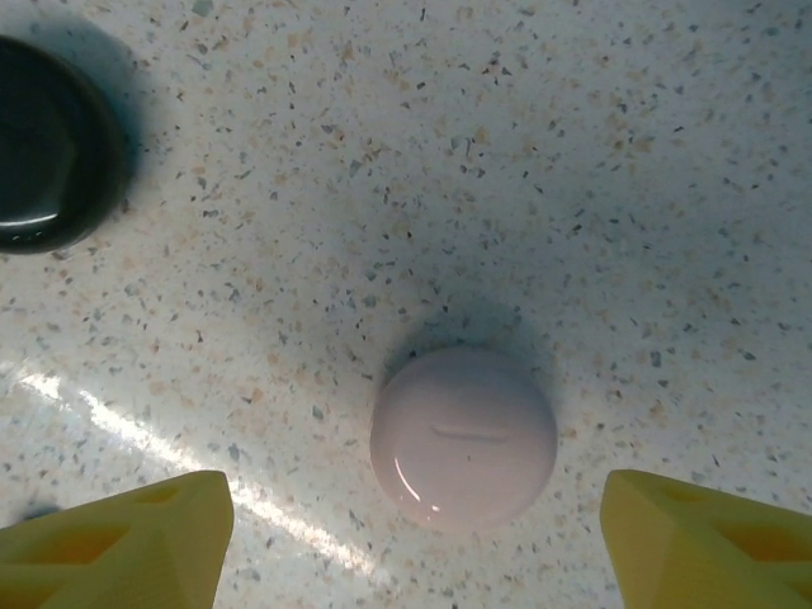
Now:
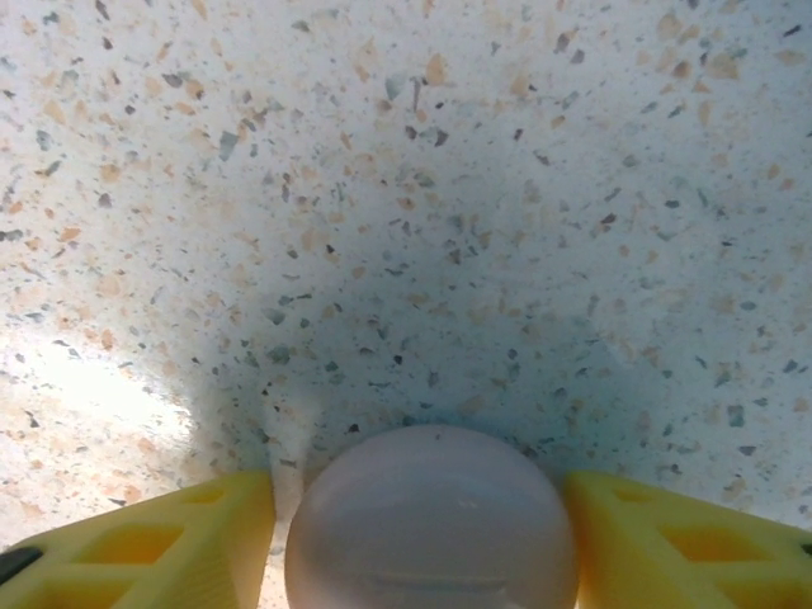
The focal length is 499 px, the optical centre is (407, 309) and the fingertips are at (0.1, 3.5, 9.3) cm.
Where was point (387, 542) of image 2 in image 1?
[440, 408]
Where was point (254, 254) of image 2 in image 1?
[362, 235]
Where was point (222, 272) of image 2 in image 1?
[341, 245]
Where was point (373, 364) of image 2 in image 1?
[429, 310]
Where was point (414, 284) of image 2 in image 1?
[458, 260]
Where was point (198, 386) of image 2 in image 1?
[314, 319]
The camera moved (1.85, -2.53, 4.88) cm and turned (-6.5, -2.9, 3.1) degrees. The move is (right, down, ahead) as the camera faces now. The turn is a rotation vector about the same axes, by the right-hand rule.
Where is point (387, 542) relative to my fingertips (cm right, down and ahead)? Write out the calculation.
In image 1: (440, 408)
Lens distortion: small
With the camera's turn undone = (440, 408) rotated by (6.5, 2.9, -3.1) degrees = (469, 348)
Shift in y = 348 − 542 = -194 px
Pixels from centre = 348 − 309 = 39 px
Depth = (focal length × move down − pixels from centre × move ahead) ÷ shift = (499 × (-2.53) − 39 × 4.88) ÷ (-194) = (-1262.47 − 190.32) ÷ (-194) = -1452.79 ÷ (-194) = 7.5 cm
Right of the camera = (x − centre x) × depth ÷ focal length = (387 − 407) × 7.5 ÷ 499 = -0.3 cm
Down from the camera = (y − centre y) × depth ÷ focal length = (542 − 309) × 7.5 ÷ 499 = 3.5 cm
Offset = (right, down, depth) − fingertips = (-0.3, 3.5, 7.5) − (0.1, 3.5, 9.3) = (-0.4, 0.0, -1.8) cm
Between the fingers? yes
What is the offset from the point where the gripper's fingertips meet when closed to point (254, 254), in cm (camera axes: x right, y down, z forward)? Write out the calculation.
In image 1: (362, 235)
Lens distortion: small
With the camera's turn undone = (362, 235) rotated by (6.5, 2.9, -3.1) degrees = (381, 178)
Shift in x = 381 − 254 = 127 px
Pixels from centre = 381 − 407 = -26 px
Depth = (focal length × move right − pixels from centre × move ahead) ÷ shift = (499 × 1.85 − (-26) × 4.88) ÷ 127 = (923.15 − (-126.88)) ÷ 127 = 1050.03 ÷ 127 = 8.3 cm
Right of the camera = (x − centre x) × depth ÷ focal length = (254 − 407) × 8.3 ÷ 499 = -2.5 cm
Down from the camera = (y − centre y) × depth ÷ focal length = (254 − 309) × 8.3 ÷ 499 = -0.9 cm
Offset = (right, down, depth) − fingertips = (-2.5, -0.9, 8.3) − (0.1, 3.5, 9.3) = (-2.6, -4.4, -1.0) cm
Between the fingers? no
